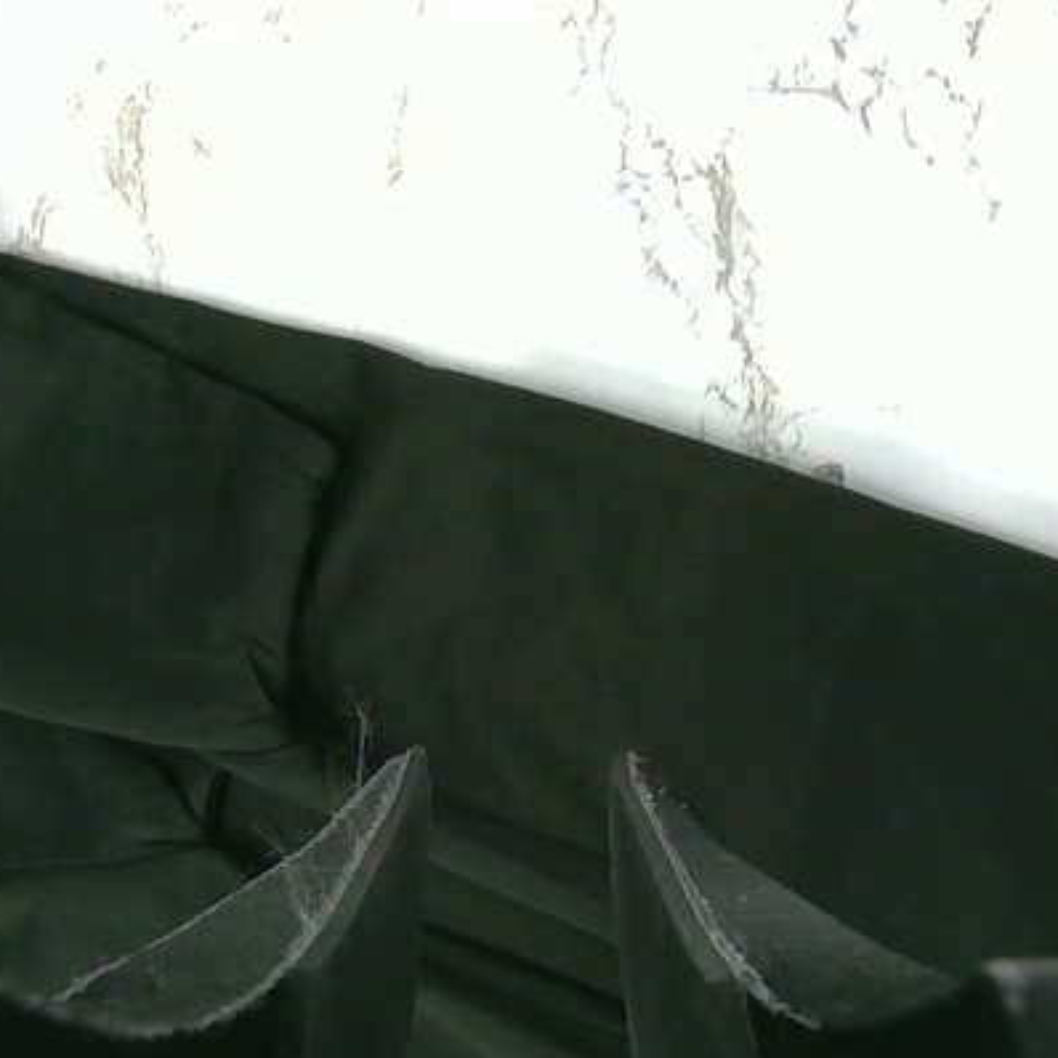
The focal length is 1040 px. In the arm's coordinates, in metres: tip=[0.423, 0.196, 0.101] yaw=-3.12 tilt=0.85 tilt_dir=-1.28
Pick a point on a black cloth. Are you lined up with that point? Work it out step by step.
Black cloth: at (99, 556)
Where the gripper would land if it went straight down: (628, 717)
Error right in the image ≈ -0.130 m
Error up in the image ≈ 0.037 m
Image right, in the arm's axes = (cos(yaw), sin(yaw)) = (cos(-3.12), sin(-3.12)) = (-1.000, -0.022)
Image up, in the arm's axes = (-sin(yaw), cos(yaw)) = (0.022, -1.000)
Move = error right × image right + error up × image up = -0.130 × (-1.000, -0.022) + 0.037 × (0.022, -1.000) = (0.131, -0.034) m
Goal = tip + move = (0.423, 0.196) + (0.131, -0.034) = (0.554, 0.162) m
Length of the move = √(0.131² + (-0.034)²) = 0.135 m
Lined up (within 0.02 m)? 0.135 ≥ 0.02, so no
